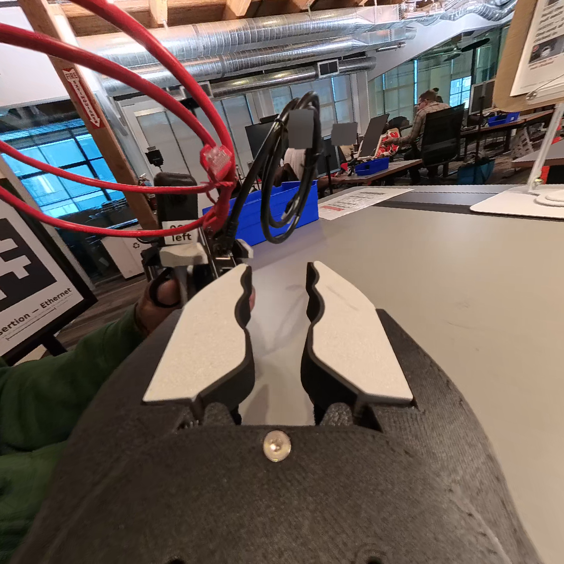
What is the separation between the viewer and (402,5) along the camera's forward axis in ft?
15.197

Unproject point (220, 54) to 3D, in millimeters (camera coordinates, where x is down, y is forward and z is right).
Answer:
(-4074, 4243, -1103)

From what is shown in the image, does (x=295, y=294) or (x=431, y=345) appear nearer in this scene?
(x=431, y=345)

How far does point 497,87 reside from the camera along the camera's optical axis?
1.455 feet

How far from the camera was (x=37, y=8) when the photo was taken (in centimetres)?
189.7

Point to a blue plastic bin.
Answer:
(274, 207)

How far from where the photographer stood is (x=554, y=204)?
37.1cm

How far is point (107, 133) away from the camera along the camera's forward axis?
2.307 metres

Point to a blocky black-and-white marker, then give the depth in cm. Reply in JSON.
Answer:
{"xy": [23, 273], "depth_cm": 48.7}

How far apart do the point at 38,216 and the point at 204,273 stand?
11.6cm

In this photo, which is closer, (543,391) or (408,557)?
(408,557)

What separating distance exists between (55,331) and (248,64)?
5824 millimetres

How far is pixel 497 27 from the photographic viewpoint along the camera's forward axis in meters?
4.982

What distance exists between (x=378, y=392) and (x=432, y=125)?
4185 millimetres

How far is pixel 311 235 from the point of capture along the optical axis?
0.562 meters

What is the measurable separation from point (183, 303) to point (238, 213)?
88 mm

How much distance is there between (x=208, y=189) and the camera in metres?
0.164

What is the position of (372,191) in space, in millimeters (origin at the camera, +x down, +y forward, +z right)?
(-307, 800, 306)

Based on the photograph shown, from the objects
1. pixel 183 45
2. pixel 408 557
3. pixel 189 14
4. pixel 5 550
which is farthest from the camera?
pixel 189 14
